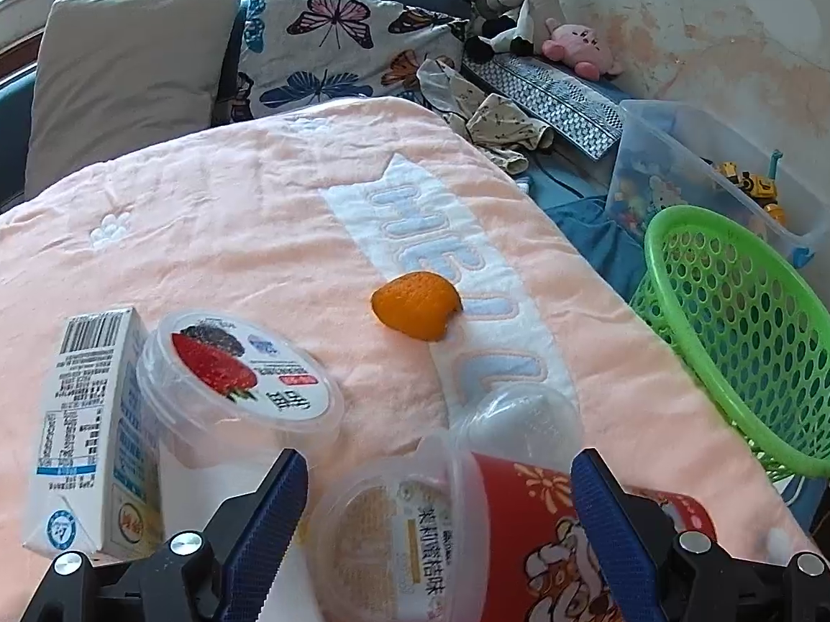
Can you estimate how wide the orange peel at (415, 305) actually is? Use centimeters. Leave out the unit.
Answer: 4.1
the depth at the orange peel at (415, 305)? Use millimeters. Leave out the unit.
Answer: 227
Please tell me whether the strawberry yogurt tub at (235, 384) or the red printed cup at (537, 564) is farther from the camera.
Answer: strawberry yogurt tub
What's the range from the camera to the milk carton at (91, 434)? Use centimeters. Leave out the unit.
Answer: 12.0
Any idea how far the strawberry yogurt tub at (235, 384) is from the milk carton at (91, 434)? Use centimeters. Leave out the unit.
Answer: 6.0
